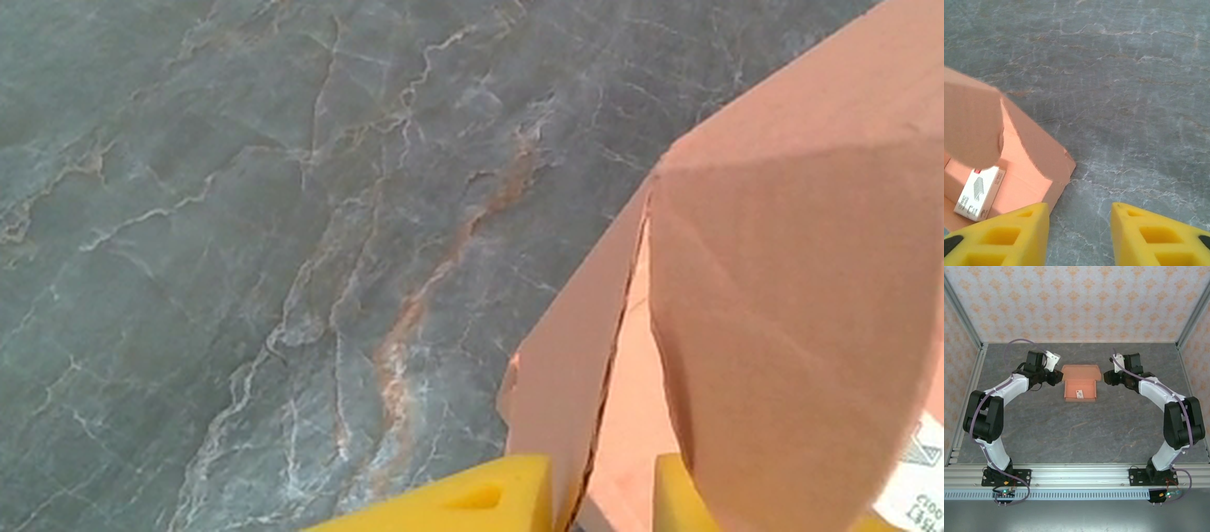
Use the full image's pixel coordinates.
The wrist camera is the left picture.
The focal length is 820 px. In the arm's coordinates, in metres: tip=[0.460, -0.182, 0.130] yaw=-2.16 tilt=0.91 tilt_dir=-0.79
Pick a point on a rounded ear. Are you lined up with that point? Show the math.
Rounded ear: at (811, 312)
Spot straight below the gripper: (601, 491)
Offset right in the picture: about 0.004 m
Offset up in the picture: about 0.008 m
Picture right, in the arm's axes = (cos(yaw), sin(yaw)) = (cos(-2.16), sin(-2.16)) = (-0.556, -0.831)
Picture up, in the arm's axes = (-sin(yaw), cos(yaw)) = (0.831, -0.556)
Move = offset right * picture right + offset up * picture up = 0.004 * (-0.556, -0.831) + 0.008 * (0.831, -0.556) = (0.004, -0.008) m
Target = tip + move = (0.460, -0.182) + (0.004, -0.008) = (0.464, -0.190) m
Length of the move = sqrt(0.004^2 + (-0.008)^2) = 0.009 m
Lined up (within 0.02 m)? 0.009 < 0.02, so yes
